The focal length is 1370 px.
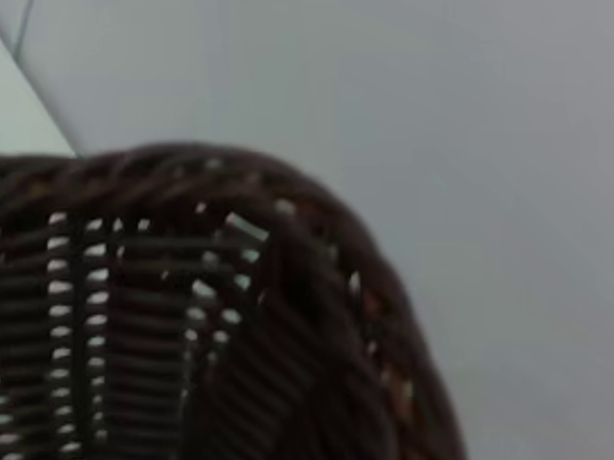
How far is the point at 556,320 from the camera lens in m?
0.37

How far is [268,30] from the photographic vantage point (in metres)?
0.45

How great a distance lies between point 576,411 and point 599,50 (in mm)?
96

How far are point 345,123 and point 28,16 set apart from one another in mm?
211

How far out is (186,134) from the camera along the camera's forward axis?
503mm

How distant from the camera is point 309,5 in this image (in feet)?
1.42

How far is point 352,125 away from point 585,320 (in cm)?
10.1

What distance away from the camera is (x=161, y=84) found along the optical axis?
1.669 ft

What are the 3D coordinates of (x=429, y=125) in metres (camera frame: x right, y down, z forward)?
(0.035, -0.030, 0.399)

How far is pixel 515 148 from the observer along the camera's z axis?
0.37 meters

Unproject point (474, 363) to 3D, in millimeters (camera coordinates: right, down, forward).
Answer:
(48, 39, 402)

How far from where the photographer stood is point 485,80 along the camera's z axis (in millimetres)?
378

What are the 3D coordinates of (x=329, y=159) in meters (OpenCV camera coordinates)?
(0.007, -0.022, 0.438)

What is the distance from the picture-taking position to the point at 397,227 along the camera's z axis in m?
0.42

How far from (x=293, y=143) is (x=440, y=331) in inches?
3.32

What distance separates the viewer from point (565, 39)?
355 mm
